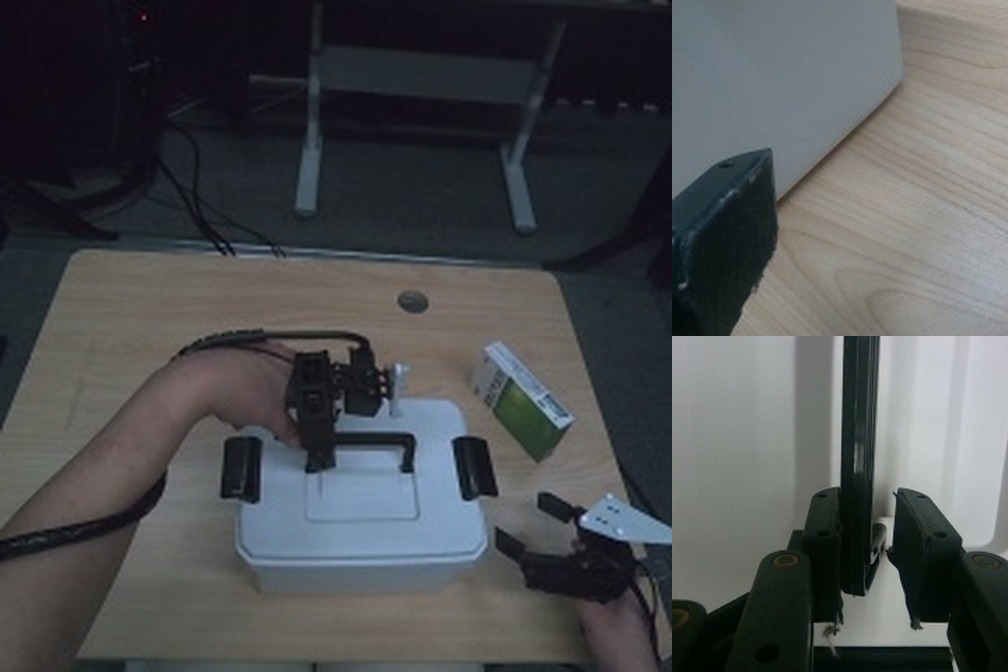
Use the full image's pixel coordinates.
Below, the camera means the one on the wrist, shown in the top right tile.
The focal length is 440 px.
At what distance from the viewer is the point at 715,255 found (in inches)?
2.89

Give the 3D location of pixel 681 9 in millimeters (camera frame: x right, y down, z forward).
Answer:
(-40, -41, 119)

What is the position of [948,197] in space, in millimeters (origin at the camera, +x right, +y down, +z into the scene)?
(41, 11, 163)

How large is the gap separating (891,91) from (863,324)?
0.389 feet

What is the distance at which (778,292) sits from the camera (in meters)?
0.15

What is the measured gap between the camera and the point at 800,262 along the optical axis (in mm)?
160

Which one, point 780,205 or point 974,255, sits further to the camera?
point 780,205

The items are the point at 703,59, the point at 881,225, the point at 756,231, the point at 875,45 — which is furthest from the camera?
the point at 875,45

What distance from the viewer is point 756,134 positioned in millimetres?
154

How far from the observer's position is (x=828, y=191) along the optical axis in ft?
0.59

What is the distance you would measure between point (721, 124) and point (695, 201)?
0.231ft

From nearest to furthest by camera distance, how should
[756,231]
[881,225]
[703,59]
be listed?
1. [756,231]
2. [703,59]
3. [881,225]

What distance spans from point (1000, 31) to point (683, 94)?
17.9 cm

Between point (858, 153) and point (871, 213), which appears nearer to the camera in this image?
point (871, 213)

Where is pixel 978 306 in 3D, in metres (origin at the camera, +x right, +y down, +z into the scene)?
(0.043, 0.043, 0.131)

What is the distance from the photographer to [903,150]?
186 mm

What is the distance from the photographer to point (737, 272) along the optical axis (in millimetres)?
81

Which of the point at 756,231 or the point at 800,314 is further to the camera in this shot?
the point at 800,314

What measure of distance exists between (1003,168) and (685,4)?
0.399ft

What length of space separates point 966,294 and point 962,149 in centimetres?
6.6

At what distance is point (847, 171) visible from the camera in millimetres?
186

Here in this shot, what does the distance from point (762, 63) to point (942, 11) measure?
0.16 meters

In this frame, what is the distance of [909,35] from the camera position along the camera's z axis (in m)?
0.25
